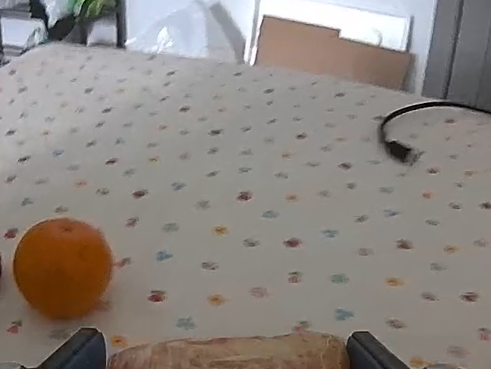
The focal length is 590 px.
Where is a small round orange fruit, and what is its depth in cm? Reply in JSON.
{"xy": [65, 264], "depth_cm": 22.1}
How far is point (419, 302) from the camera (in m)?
0.247
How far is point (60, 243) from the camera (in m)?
0.224
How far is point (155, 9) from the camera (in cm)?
181.7
